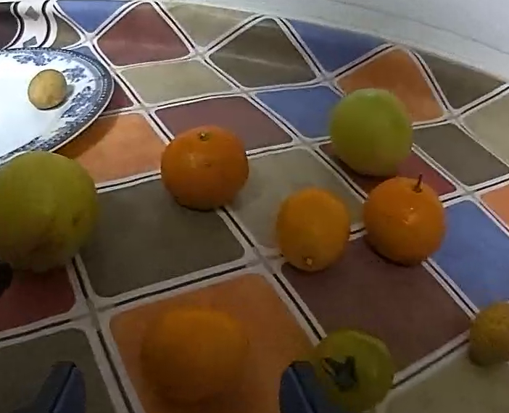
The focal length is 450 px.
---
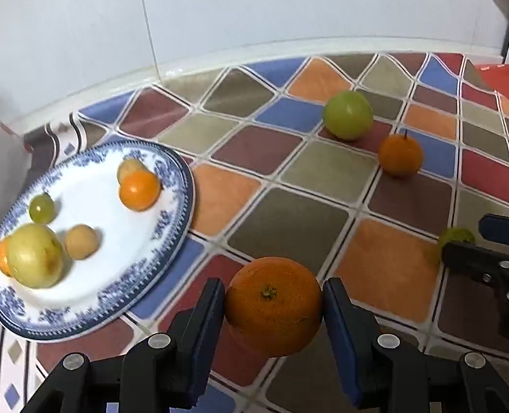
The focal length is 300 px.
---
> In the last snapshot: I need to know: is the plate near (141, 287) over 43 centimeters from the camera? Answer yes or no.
No
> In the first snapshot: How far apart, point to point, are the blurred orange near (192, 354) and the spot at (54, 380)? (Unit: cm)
Roughly 4.8 centimeters.
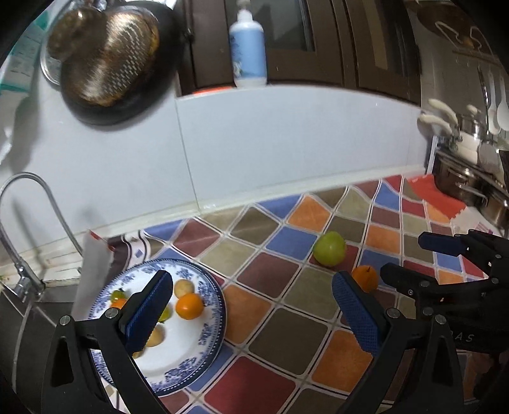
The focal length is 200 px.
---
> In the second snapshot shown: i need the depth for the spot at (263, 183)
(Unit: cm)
It's roughly 24.9 centimeters from the lens.
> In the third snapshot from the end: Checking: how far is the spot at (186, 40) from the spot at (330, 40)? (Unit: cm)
About 12.3 centimeters, straight-line.
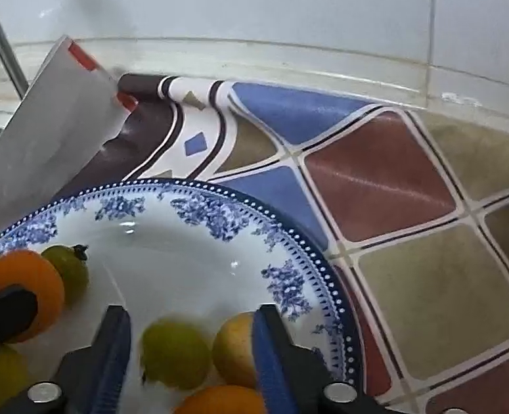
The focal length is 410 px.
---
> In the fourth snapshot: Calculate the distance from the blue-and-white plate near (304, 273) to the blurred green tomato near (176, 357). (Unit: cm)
The distance is about 6.5 centimeters.
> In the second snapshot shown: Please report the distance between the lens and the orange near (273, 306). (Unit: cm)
Estimated at 10.6 centimeters.
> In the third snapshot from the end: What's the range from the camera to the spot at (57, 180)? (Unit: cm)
Somewhere near 27.4 centimeters.
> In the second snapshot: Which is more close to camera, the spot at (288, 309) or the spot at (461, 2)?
Should be the spot at (288, 309).
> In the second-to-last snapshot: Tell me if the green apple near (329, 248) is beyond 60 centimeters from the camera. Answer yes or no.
No
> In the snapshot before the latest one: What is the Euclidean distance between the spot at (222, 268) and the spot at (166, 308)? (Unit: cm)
approx 10.4 centimeters
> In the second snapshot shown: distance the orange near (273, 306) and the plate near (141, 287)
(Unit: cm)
I'd say 10.4 centimeters.
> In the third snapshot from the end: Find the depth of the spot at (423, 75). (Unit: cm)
Its depth is about 38.6 centimeters.
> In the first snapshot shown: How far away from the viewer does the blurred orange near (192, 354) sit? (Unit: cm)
The blurred orange near (192, 354) sits about 13.0 centimeters away.
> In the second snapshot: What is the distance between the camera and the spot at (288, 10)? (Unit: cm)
That's 32.9 centimeters.
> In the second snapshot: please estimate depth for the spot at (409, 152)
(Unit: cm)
Depth: 22.2 centimeters.
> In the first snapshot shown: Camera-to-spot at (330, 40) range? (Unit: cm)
34.7 centimeters or so.
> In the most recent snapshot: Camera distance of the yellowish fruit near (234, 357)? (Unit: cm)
Estimated at 13.9 centimeters.
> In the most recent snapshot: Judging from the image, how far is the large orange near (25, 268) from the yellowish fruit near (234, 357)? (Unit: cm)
9.0 centimeters or so.
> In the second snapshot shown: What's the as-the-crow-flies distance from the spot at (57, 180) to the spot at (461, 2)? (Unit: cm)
roughly 68.8 centimeters
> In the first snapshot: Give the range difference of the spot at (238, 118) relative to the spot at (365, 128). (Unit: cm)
Roughly 5.5 centimeters farther from the camera.
